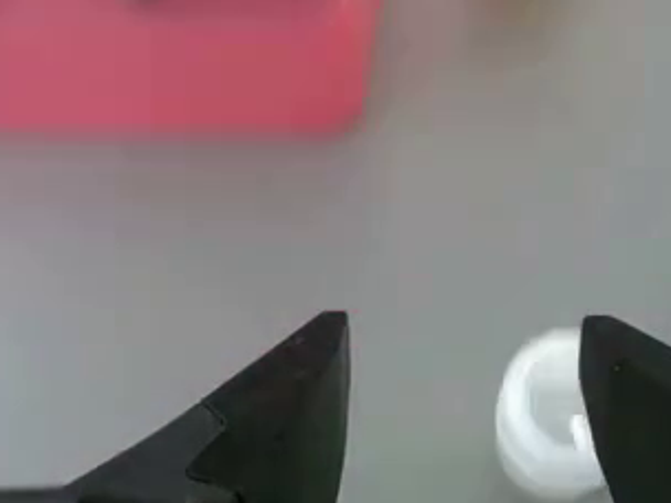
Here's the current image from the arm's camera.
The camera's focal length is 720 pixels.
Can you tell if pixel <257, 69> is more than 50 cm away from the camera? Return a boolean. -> False
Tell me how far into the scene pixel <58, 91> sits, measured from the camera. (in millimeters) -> 247
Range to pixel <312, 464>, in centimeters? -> 8.2
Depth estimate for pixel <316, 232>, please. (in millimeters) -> 243
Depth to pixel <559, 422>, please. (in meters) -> 0.148
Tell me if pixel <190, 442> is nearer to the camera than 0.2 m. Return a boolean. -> True
